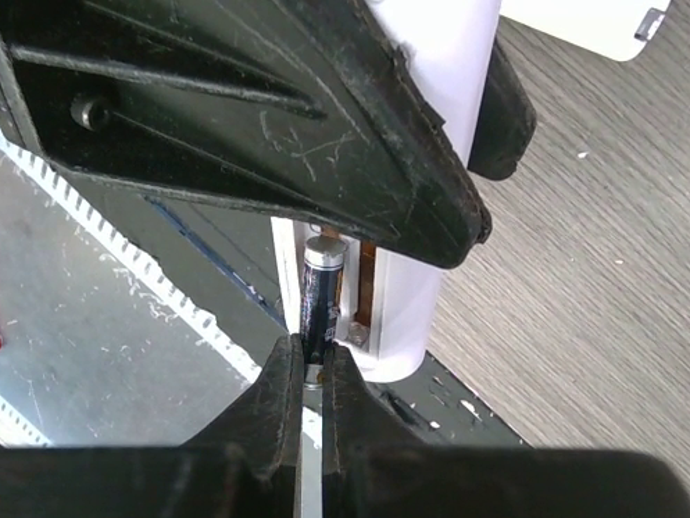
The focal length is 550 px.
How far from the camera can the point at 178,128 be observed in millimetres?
100

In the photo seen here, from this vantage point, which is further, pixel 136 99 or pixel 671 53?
pixel 671 53

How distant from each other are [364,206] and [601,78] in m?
0.154

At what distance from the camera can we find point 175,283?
0.361 meters

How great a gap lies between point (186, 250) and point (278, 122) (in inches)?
10.55

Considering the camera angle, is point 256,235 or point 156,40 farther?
point 256,235

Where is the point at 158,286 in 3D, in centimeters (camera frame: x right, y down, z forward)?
(-12.8, 1.9, 37.0)

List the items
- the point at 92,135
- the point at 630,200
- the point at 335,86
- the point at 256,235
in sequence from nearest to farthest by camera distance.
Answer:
the point at 335,86, the point at 92,135, the point at 630,200, the point at 256,235

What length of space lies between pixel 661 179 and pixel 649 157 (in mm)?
10

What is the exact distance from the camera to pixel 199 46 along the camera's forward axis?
0.085 meters

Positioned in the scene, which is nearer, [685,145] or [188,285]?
[685,145]

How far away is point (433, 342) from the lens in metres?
0.294

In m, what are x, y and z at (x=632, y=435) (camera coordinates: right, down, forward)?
(0.142, 0.087, 0.268)

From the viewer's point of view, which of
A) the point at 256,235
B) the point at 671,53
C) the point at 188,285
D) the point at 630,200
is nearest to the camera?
the point at 671,53

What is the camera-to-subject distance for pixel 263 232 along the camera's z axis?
12.12 inches

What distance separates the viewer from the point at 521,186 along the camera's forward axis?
0.235 m

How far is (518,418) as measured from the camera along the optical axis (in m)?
0.293

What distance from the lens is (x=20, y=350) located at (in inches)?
19.82

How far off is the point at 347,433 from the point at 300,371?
35 millimetres

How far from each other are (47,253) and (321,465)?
1.422 ft

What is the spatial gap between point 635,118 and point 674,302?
8.0 cm

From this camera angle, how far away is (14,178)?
1.261ft

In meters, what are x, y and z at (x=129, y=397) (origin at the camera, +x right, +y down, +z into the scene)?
(-0.185, 0.120, 0.456)
